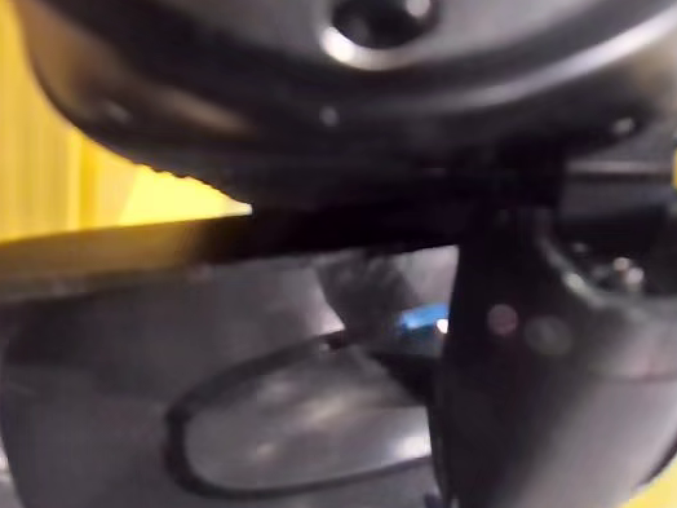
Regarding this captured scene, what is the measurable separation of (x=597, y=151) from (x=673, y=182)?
11mm

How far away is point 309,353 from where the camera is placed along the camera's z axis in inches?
3.78

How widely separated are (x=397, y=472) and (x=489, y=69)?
10.7 centimetres

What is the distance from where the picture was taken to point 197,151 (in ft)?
0.195

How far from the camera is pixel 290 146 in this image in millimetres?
55

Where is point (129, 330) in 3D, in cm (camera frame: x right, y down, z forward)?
(-4.4, 1.6, 8.4)

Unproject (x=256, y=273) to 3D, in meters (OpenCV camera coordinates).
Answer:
(-0.018, 0.004, 0.085)

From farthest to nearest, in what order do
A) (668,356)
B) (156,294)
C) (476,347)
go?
(156,294)
(476,347)
(668,356)

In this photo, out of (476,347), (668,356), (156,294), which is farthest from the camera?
(156,294)

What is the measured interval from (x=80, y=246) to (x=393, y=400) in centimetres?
8.4

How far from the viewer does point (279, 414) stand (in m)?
0.098

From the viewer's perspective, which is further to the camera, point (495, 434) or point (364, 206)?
point (364, 206)

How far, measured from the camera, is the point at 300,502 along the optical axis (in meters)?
0.105

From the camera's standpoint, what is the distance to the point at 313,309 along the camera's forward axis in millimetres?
93

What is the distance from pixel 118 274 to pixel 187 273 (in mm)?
13

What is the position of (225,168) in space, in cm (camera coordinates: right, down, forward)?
(-1.8, -1.3, 6.3)

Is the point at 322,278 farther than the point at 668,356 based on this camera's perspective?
Yes

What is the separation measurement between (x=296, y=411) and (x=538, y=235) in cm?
7.5

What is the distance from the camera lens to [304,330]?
94mm

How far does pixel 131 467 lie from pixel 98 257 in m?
0.051

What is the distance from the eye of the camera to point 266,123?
0.051 metres

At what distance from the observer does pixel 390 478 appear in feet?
0.360

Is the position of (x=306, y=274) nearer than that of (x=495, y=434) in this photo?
No
